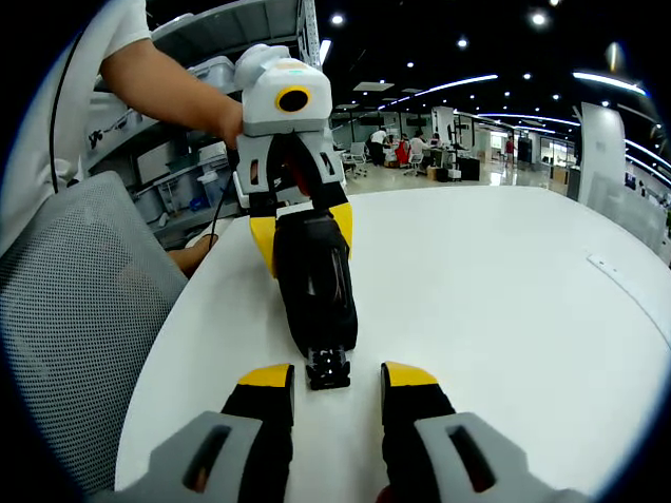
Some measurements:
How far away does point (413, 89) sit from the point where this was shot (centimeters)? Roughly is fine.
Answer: 413 centimeters
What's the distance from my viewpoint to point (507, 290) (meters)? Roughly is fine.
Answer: 0.16 meters
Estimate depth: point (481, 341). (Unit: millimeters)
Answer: 125 millimeters
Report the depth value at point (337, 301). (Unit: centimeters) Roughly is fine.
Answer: 12 centimeters
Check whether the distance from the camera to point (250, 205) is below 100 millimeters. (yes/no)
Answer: No
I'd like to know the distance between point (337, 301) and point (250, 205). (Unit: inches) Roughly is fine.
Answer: 4 inches
